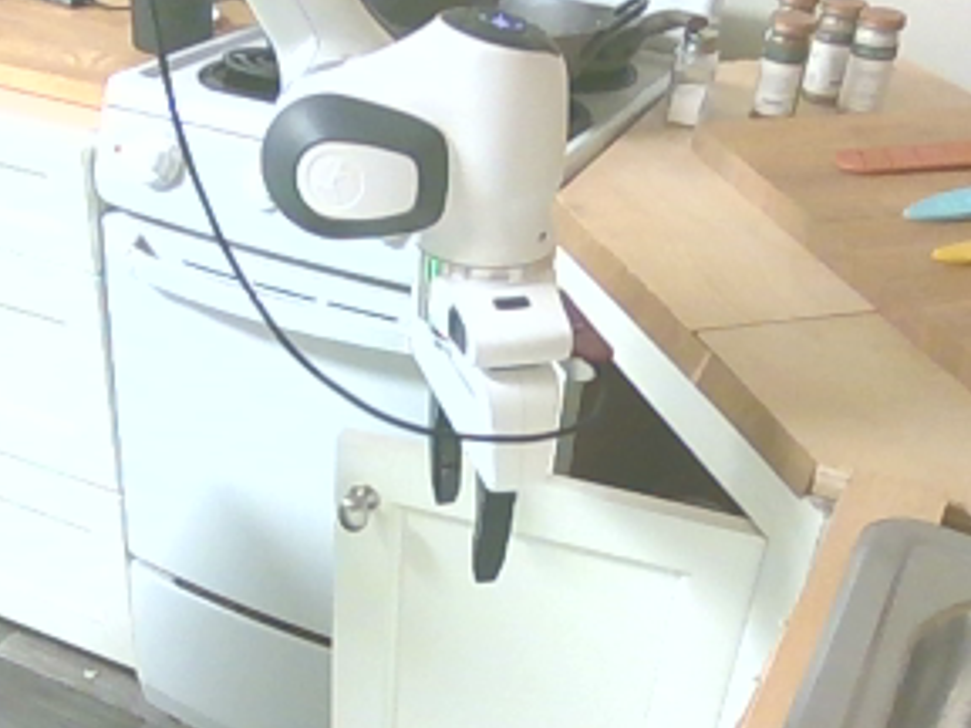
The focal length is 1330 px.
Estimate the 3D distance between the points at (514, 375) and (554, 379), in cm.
2.5
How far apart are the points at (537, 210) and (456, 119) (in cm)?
7.4
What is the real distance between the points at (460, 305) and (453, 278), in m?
0.020
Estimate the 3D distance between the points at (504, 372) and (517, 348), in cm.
1.8
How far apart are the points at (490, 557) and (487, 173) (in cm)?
26.2
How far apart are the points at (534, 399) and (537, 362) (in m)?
0.022
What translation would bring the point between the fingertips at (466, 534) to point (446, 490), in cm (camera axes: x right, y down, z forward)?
-1.3, -3.2, 2.4
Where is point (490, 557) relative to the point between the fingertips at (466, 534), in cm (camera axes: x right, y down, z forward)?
1.3, 1.7, -4.6
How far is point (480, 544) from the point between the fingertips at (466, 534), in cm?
5.8
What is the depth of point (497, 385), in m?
0.775
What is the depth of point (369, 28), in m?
0.827
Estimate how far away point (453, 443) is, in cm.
94.6
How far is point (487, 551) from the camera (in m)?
0.892
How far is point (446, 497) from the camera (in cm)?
97.1
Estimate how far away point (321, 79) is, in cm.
75.0
